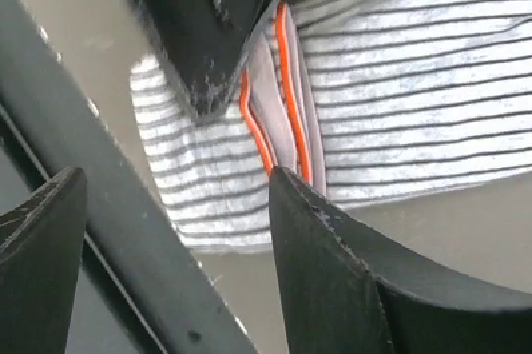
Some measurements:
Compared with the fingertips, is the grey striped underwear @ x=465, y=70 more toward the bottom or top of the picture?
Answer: Top.
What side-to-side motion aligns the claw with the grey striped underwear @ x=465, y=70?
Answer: Right by 10.7 centimetres.
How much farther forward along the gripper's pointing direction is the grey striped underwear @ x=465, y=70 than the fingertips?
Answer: 5.6 centimetres.
